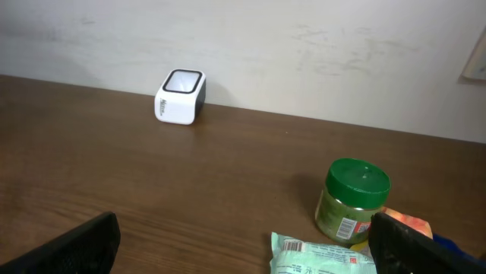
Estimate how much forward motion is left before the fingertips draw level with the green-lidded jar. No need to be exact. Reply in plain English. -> Moving straight along its axis, the tool tip reaches the level of the green-lidded jar after 14 cm.
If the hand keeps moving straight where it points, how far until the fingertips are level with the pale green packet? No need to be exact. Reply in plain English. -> Along the tool axis, the pale green packet sits beyond the tool tip by 9 cm.
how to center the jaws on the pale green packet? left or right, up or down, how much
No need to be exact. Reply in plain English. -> The sideways and vertical offset from the gripper's axis to the pale green packet is 8 cm to the right and 13 cm down.
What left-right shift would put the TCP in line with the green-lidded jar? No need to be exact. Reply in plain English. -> The lateral move that lines the hand up with the green-lidded jar is 12 cm to the right.
